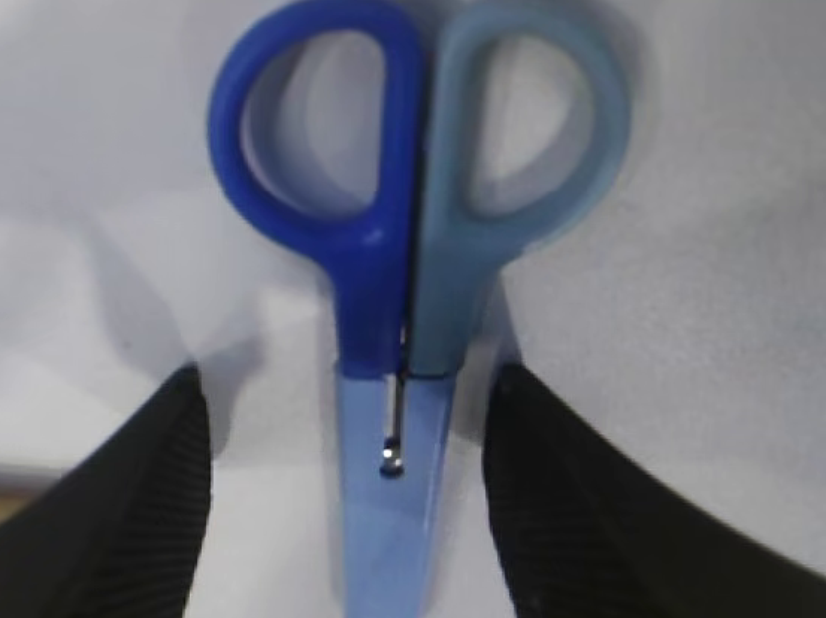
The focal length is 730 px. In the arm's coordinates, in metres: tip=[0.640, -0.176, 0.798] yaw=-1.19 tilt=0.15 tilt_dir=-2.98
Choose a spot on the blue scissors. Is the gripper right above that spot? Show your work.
Blue scissors: at (411, 308)
Where the gripper would land: (343, 388)
Gap right in the image ≈ 0.009 m
Gap up in the image ≈ 0.021 m
Image right, in the arm's axes = (cos(yaw), sin(yaw)) = (cos(-1.19), sin(-1.19)) = (0.372, -0.928)
Image up, in the arm's axes = (-sin(yaw), cos(yaw)) = (0.928, 0.372)
Move = gap right × image right + gap up × image up = 0.009 × (0.372, -0.928) + 0.021 × (0.928, 0.372) = (0.023, -0.001) m
Target = tip + move = (0.640, -0.176) + (0.023, -0.001) = (0.663, -0.177) m
Distance to move = √(0.023² + (-0.001)²) = 0.023 m
Lined up (within 0.02 m)? 0.023 ≥ 0.02, so no
